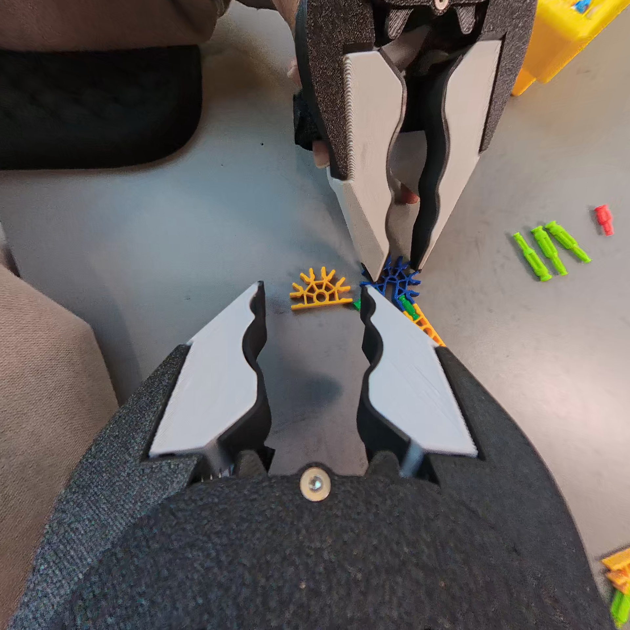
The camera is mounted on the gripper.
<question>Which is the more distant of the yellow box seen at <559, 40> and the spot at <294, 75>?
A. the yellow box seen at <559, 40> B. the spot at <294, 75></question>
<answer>A.</answer>
